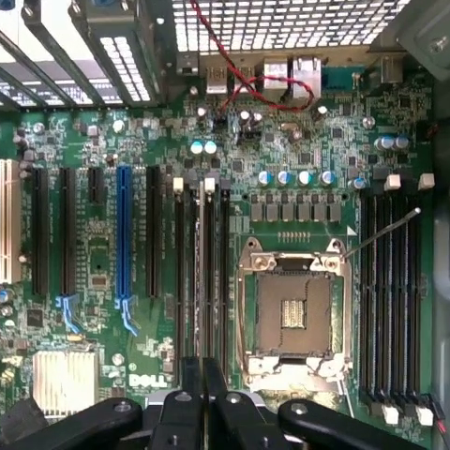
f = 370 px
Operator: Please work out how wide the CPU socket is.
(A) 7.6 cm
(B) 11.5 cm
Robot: (A) 7.6 cm
